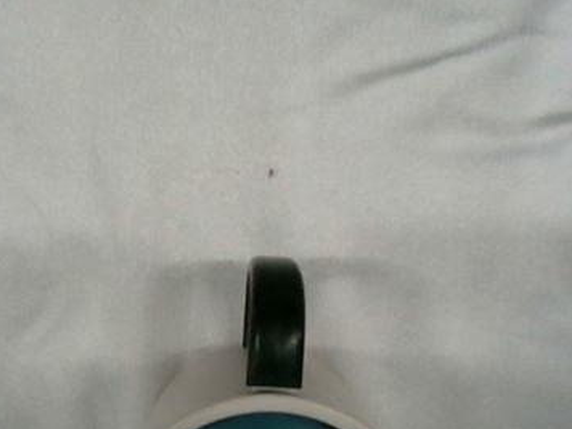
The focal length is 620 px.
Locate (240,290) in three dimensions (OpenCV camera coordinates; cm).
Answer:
(-1.8, 3.0, 24.2)

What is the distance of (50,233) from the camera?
0.24 metres

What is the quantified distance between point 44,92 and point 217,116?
66 mm

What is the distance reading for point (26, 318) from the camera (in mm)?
236

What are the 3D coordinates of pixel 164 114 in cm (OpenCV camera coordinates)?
(-4.6, -3.7, 23.9)

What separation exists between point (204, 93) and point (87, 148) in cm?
4.9

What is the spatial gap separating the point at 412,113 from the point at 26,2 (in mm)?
151

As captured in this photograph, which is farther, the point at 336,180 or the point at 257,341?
the point at 336,180

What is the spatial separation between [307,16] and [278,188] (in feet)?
0.21

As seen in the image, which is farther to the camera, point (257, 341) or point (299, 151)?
point (299, 151)

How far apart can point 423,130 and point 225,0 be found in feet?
0.29

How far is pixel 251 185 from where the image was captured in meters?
0.24

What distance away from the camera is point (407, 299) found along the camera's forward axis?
24.8 cm

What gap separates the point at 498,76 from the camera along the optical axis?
249 mm

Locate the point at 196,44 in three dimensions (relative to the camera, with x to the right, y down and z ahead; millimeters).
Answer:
(-34, -63, 239)

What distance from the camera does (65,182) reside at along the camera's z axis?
0.24 metres

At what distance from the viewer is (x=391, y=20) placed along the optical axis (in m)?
0.24

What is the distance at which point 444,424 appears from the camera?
0.821ft

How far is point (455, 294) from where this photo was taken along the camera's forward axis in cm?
24.9

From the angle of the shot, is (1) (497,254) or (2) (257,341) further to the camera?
(1) (497,254)

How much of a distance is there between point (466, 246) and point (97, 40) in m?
0.16
